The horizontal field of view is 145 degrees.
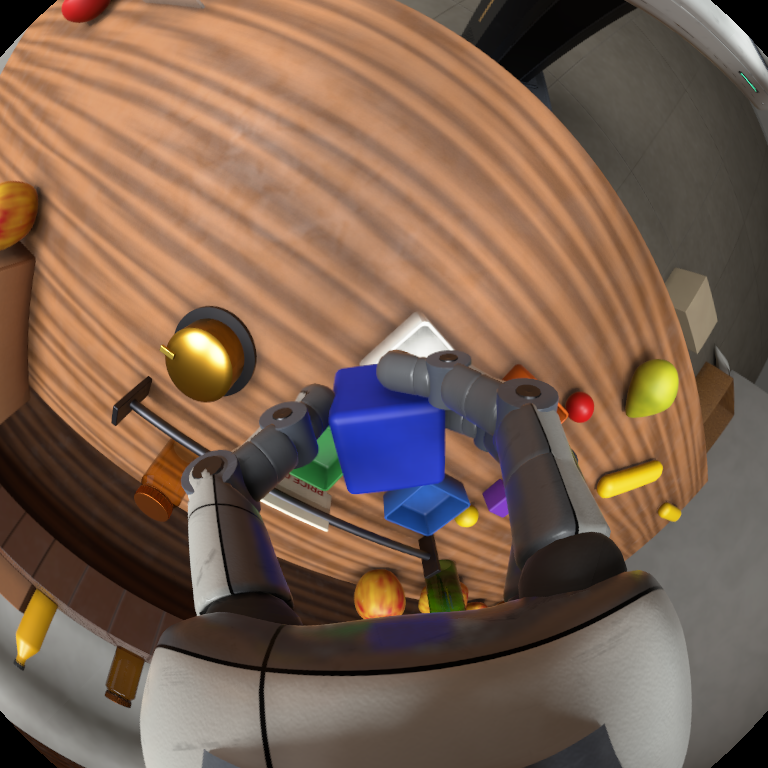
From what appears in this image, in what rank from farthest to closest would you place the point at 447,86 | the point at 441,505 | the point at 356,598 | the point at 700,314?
the point at 700,314
the point at 356,598
the point at 441,505
the point at 447,86

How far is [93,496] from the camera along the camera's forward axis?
0.496 metres

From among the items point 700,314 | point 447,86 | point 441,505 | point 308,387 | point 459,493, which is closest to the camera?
point 308,387

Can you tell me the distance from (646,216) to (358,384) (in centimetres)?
191.6

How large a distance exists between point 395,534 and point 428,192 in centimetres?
55.7

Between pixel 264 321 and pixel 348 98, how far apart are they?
28.3 cm

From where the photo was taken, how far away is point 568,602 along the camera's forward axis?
26 mm

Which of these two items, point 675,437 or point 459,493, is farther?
point 675,437

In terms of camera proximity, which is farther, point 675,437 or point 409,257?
point 675,437

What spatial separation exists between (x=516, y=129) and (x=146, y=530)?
3.554 ft

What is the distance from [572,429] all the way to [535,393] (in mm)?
471

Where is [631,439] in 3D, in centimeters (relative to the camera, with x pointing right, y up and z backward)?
(51.2, -11.5, -47.6)

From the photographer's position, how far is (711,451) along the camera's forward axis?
1501 mm

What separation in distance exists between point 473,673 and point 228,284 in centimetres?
38.3

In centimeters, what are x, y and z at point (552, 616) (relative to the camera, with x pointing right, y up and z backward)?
(2.0, -2.8, -2.5)

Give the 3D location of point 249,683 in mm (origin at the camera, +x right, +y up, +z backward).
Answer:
(-15, -33, -19)

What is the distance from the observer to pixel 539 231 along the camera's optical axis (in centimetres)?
30.4

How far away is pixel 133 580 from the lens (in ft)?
1.428

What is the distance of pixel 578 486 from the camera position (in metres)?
0.047

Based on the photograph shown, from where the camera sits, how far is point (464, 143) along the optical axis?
256 millimetres

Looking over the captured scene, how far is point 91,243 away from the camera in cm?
25.8

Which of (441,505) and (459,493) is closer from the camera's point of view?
(459,493)

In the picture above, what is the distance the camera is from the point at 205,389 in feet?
1.038
